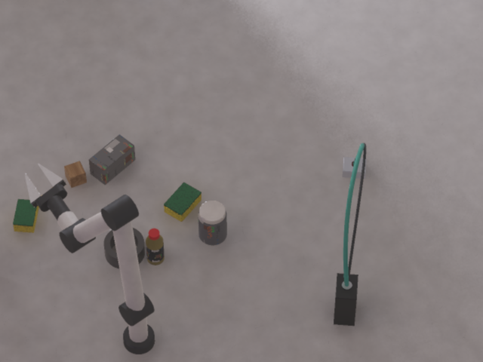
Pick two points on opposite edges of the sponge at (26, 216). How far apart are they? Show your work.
True size ~ 6.1 cm
Edge pixels: (14, 214), (36, 218)
Size in the image = sqrt((36 - 14)**2 + (218 - 214)**2) = 22 px
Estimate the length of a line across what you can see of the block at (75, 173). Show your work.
True size ~ 6.1 cm
Edge pixels: (72, 164), (79, 185)
Size in the image = sqrt((79 - 72)**2 + (185 - 164)**2) = 22 px
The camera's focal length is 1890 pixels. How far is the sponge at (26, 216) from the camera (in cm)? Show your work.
Distance = focal length * true size / size in the image = 1890 * 6.1 / 22 = 524.0 cm
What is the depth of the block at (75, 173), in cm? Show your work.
Distance = focal length * true size / size in the image = 1890 * 6.1 / 22 = 524.0 cm
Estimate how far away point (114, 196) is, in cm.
525.4
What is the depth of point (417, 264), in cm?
511.7
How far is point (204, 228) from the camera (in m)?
5.095
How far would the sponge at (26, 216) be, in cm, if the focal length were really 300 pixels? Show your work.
Distance = focal length * true size / size in the image = 300 * 6.1 / 22 = 83.2 cm
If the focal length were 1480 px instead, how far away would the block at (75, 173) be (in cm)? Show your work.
Distance = focal length * true size / size in the image = 1480 * 6.1 / 22 = 410.4 cm
